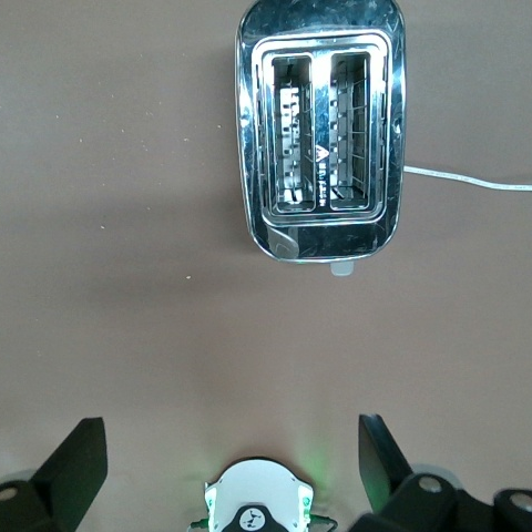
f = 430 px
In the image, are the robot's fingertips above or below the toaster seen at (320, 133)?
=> below
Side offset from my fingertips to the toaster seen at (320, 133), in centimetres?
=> 6.9 to the right
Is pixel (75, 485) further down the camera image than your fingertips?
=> yes
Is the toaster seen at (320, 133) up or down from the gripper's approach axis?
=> up
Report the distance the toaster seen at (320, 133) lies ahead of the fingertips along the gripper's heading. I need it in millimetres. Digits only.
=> 254
